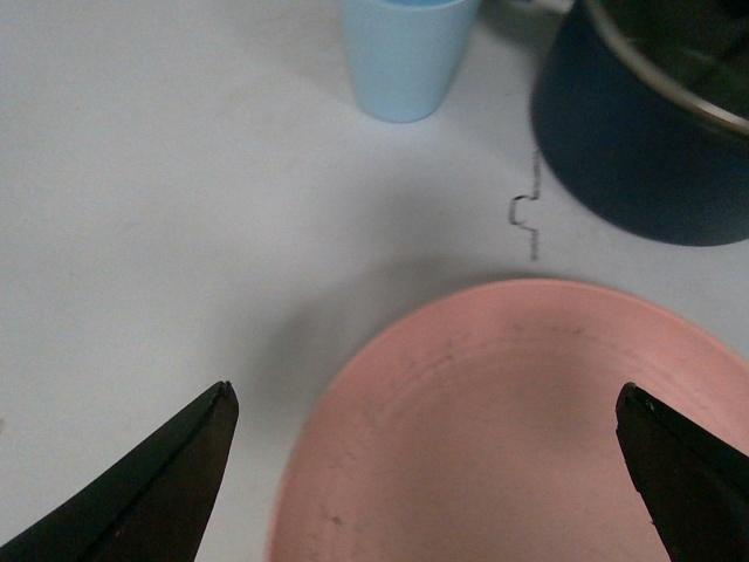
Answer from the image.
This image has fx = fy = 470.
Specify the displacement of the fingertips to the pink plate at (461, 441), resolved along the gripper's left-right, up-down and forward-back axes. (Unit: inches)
Right by 1.2 in / down by 3.7 in / forward by 2.7 in.
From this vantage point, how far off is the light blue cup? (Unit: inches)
8.6 in.
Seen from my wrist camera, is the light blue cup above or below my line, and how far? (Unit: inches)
Up by 2.3 in.
